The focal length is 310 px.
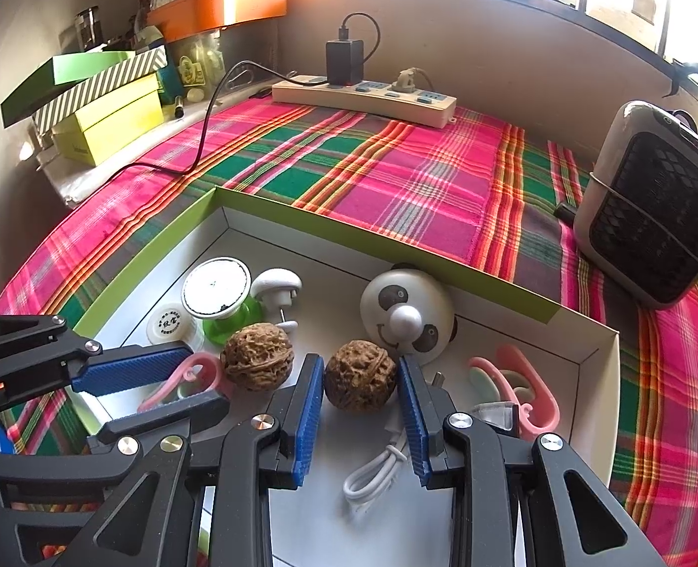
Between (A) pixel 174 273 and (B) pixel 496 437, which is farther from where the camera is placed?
(A) pixel 174 273

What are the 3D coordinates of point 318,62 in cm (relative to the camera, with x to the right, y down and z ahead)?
(-6.1, -41.8, 47.0)

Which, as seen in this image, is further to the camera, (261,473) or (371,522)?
(371,522)

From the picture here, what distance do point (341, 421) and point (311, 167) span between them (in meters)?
0.203

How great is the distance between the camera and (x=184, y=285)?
0.416 feet

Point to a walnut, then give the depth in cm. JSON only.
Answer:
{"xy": [360, 376], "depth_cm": 10.8}

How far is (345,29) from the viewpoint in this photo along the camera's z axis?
304mm

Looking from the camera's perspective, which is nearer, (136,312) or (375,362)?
(375,362)

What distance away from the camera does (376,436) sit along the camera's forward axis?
0.116m

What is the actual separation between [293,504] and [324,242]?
0.417 ft

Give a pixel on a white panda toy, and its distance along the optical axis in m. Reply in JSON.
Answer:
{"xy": [407, 314], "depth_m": 0.124}

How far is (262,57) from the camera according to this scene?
18.02 inches

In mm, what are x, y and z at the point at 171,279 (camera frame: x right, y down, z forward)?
(-108, -2, 164)

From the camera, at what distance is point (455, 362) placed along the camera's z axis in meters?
0.136

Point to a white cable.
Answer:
(375, 475)

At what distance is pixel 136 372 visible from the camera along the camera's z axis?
0.102 metres

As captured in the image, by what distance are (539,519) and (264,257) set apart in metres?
0.179

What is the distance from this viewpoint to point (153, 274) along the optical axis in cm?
15.0

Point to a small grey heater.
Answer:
(658, 207)

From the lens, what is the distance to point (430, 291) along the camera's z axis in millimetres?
130

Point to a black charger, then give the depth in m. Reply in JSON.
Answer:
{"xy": [345, 62], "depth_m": 0.323}

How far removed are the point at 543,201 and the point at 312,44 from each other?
498 mm
